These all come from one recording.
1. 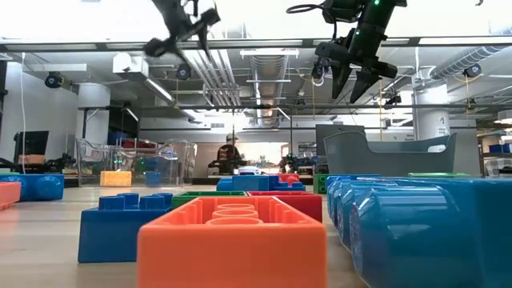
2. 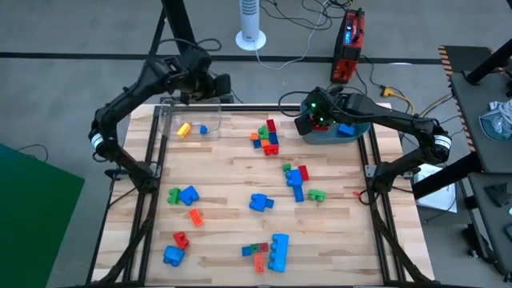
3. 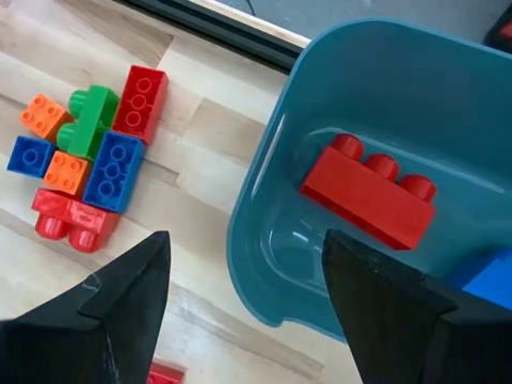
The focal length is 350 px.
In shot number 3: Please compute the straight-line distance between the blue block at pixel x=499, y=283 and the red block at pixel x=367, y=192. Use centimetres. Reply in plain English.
Close to 11.5 cm.

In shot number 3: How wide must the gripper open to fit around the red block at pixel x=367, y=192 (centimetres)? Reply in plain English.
That'd be about 5.9 cm.

